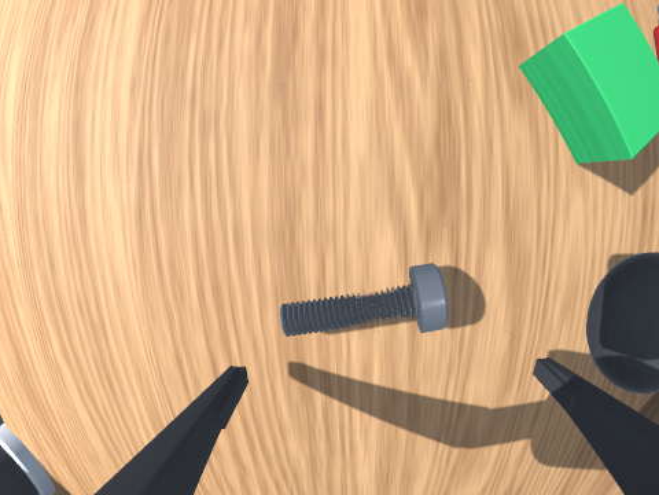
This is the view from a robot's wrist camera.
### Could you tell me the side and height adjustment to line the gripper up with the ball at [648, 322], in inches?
3.2 inches to the right and 1.1 inches up.

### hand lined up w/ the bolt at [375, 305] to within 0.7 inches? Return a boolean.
False

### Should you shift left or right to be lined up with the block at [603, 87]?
Right.

